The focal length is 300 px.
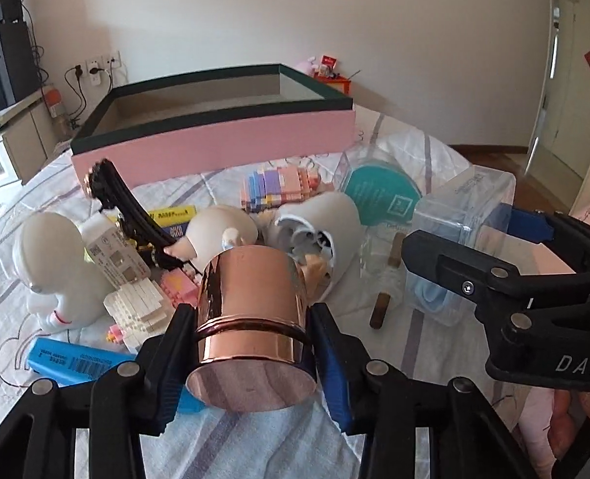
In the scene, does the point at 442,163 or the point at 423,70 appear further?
the point at 423,70

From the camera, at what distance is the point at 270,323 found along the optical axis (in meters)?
0.092

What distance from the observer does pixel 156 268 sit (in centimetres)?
16.4

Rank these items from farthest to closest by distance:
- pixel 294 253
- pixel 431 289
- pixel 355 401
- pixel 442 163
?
1. pixel 442 163
2. pixel 294 253
3. pixel 431 289
4. pixel 355 401

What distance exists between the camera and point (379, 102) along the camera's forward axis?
5.397ft

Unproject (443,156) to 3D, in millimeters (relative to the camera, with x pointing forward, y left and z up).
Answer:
(320, -181, 96)

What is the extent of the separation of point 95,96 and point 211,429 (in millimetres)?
1521

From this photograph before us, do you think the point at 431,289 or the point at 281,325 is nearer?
the point at 281,325

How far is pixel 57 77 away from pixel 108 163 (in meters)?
1.502

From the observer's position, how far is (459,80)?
5.564ft

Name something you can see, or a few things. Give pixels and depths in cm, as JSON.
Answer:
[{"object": "white figurine", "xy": [54, 269], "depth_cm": 11.4}, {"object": "striped bedsheet", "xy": [257, 474], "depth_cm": 9.5}, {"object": "shiny copper-coloured cup", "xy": [252, 327], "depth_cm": 8.9}, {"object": "blue package", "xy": [80, 364], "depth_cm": 10.9}]

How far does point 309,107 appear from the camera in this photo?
27.2 centimetres

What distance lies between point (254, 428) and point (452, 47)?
2.248 metres

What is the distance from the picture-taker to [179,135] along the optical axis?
0.242 m

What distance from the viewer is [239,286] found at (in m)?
0.103

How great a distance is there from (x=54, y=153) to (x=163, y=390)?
1.390m

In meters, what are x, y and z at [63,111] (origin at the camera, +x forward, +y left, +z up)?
(0.989, 1.043, 0.599)

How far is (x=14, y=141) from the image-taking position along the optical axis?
2.250 feet
